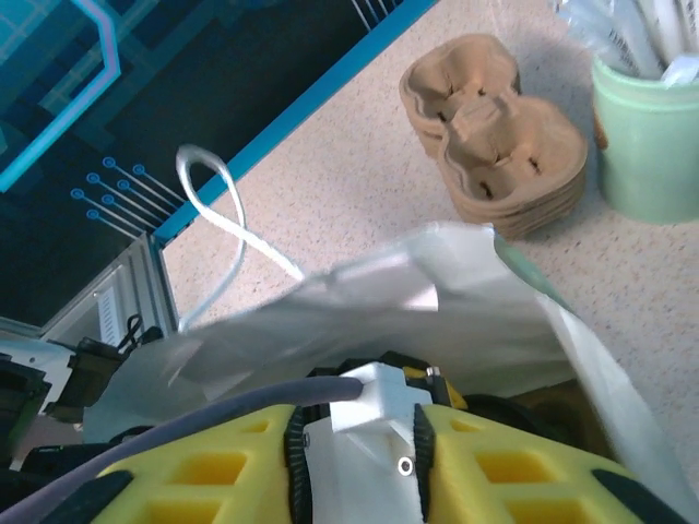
Sweeping sideways from the photo's centre, which direction gets you to the edge without ever passing the brown cup carrier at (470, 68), right or left? -> Left
Are both of these false from the camera's view: 'the brown cup carrier is left of the gripper' and 'the gripper is right of the brown cup carrier'? -> Yes
